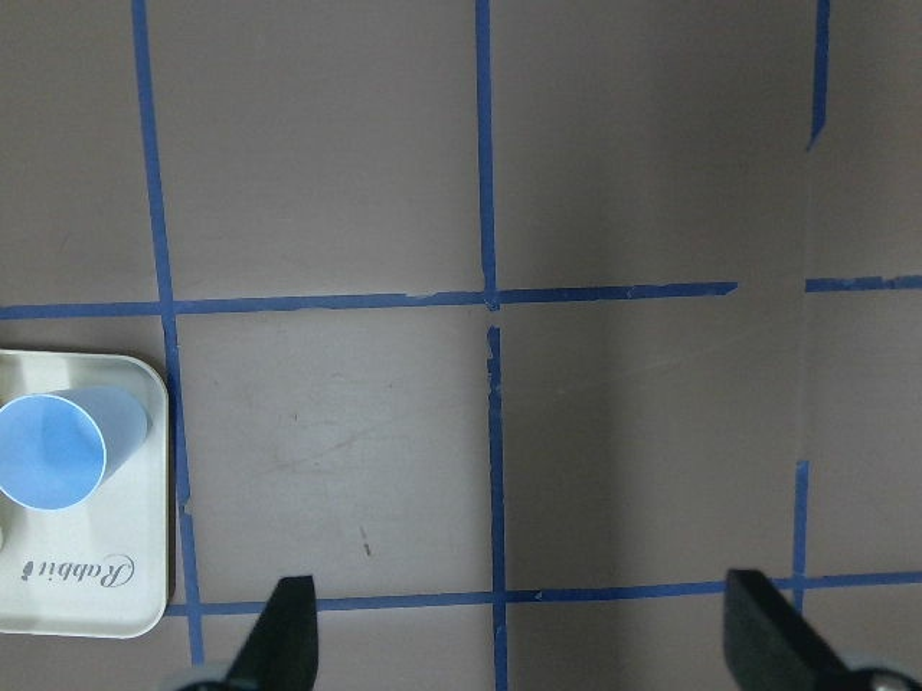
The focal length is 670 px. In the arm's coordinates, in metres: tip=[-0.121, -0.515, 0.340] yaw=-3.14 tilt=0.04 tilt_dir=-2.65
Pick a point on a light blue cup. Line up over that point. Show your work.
Light blue cup: at (65, 439)
Going straight down, the gripper lands at: (469, 380)
Gap right in the image ≈ -0.297 m
Gap up in the image ≈ -0.035 m
Image right, in the arm's axes = (cos(yaw), sin(yaw)) = (cos(-3.14), sin(-3.14)) = (-1.000, -0.002)
Image up, in the arm's axes = (-sin(yaw), cos(yaw)) = (0.002, -1.000)
Move = gap right * image right + gap up * image up = -0.297 * (-1.000, -0.002) + (-0.035) * (0.002, -1.000) = (0.297, 0.036) m
New position = tip + move = (-0.121, -0.515) + (0.297, 0.036) = (0.176, -0.479) m
Length of the move = sqrt(0.297^2 + 0.036^2) = 0.299 m
Lined up already (within 0.02 m)? 0.299 >= 0.02, so no
